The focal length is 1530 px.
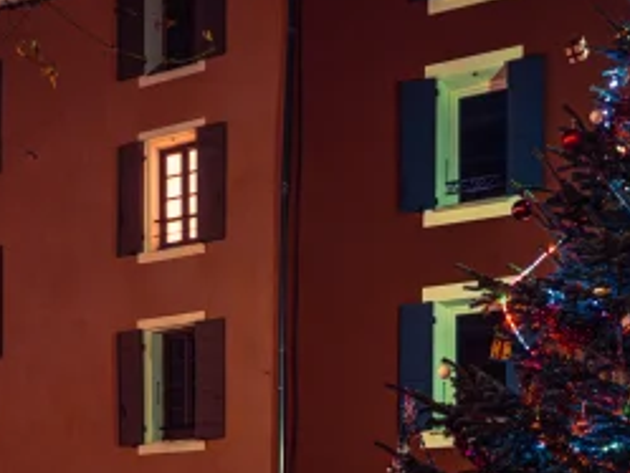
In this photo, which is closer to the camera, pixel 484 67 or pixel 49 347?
pixel 484 67

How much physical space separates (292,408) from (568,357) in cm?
992

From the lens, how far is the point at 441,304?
52.6 feet

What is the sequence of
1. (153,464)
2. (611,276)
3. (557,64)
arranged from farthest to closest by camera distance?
(153,464) → (557,64) → (611,276)

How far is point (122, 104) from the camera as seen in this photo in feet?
62.4

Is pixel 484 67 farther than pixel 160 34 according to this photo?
No

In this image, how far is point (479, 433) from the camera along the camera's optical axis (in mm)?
7055

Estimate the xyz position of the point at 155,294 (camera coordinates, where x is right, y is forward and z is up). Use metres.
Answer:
(-1.89, 18.37, -0.69)

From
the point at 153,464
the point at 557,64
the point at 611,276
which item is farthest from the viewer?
the point at 153,464

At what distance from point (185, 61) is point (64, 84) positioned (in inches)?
83.9

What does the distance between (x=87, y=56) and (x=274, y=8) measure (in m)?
3.15

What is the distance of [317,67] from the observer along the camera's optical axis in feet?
56.4

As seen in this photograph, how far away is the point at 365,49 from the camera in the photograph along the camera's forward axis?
55.3ft

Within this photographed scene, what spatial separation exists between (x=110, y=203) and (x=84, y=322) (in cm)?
151

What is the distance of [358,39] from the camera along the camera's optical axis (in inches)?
666

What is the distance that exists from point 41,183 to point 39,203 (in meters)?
0.26

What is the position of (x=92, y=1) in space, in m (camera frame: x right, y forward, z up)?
(-2.82, 19.73, 2.99)

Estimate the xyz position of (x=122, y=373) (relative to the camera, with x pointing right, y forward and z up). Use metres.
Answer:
(-2.31, 18.56, -1.65)

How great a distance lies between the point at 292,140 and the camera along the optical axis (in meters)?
17.2

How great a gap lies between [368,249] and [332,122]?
4.92 ft

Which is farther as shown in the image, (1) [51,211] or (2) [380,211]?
(1) [51,211]

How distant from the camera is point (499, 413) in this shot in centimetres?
701

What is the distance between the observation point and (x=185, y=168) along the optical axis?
18.5 metres
